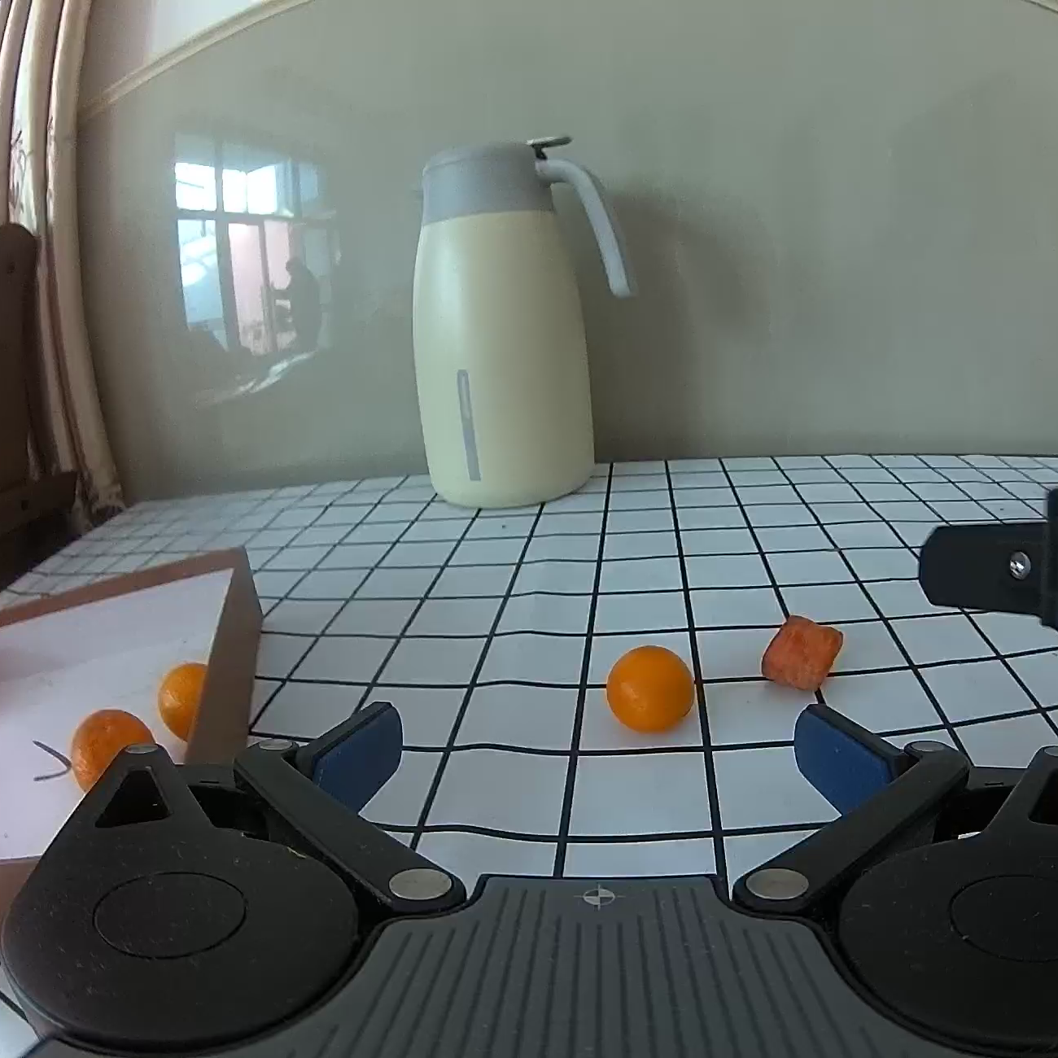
To get the jug seen at [502, 380] over to the round orange fruit seen at [651, 684], would it have to move closer to the camera or farther from the camera? Format: JSON

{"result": "closer"}

To place the brown box seen at [91, 648] at the round orange fruit seen at [651, 684], which direction across the image would it travel, left or right? Format: JSON

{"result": "right"}

Which way must the brown box seen at [91, 648] move to reach the jug seen at [502, 380], left or right? Format: JSON

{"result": "right"}

Considering only width, is the round orange fruit seen at [651, 684] too wide to pass between fingers opened to 56 millimeters? Format: JSON

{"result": false}

